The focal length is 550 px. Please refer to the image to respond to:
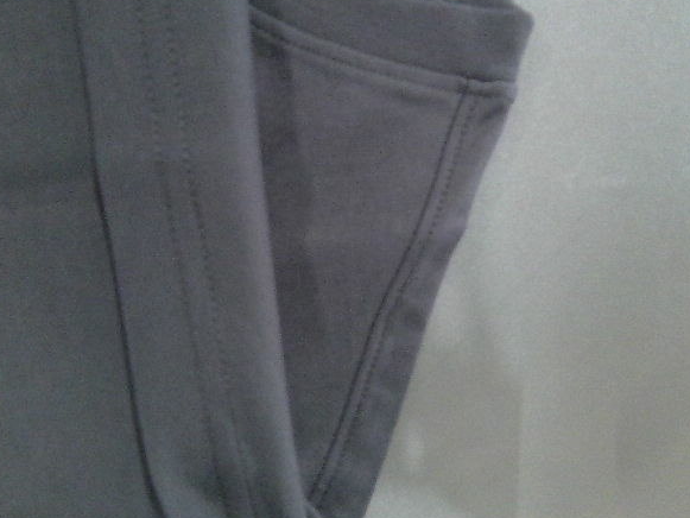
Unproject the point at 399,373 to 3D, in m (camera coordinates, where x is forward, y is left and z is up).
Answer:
(0.149, -0.015, -0.031)

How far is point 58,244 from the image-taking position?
0.13 metres

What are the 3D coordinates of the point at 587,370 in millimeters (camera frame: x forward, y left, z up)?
(161, -72, -33)

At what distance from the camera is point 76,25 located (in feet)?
0.41

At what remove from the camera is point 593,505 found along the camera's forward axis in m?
0.17

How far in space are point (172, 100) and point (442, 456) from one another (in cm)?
11.7

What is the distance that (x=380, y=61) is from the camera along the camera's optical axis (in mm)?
139

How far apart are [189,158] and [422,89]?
0.06 m

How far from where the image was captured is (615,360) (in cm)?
16.3

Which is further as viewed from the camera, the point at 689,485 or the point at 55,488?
the point at 689,485

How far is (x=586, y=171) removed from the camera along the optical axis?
0.516 feet

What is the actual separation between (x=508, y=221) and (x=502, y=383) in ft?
0.15

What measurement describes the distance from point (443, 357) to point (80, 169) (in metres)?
0.10

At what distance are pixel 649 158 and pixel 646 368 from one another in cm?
6.3

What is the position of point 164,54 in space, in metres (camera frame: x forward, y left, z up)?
(0.127, 0.041, 0.047)

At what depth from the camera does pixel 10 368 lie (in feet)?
0.43

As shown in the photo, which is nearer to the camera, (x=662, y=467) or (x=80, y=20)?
(x=80, y=20)

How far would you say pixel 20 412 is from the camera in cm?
13.4

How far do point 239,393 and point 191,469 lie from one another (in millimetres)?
22

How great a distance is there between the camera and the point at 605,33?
15.5 cm

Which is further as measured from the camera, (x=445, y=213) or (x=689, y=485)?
(x=689, y=485)
